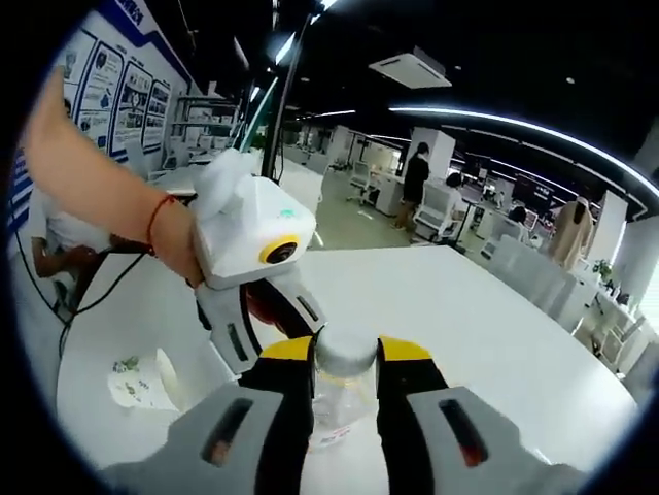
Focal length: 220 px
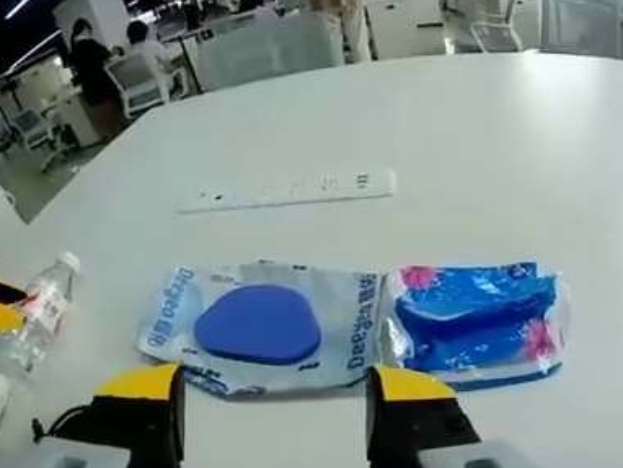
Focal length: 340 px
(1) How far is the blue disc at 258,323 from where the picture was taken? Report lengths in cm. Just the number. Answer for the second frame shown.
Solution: 28.1
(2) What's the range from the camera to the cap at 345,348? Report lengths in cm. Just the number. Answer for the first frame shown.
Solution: 9.7
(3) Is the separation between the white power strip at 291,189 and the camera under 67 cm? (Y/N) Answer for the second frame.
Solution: Y
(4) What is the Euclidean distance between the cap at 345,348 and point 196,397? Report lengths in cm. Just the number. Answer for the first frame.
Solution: 22.2
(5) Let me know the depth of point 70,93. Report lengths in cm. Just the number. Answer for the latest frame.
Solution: 317.3
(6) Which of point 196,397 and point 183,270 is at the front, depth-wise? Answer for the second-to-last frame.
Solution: point 183,270
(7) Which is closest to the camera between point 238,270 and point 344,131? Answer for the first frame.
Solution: point 238,270
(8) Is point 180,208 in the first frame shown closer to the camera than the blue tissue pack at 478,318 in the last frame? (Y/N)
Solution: Y
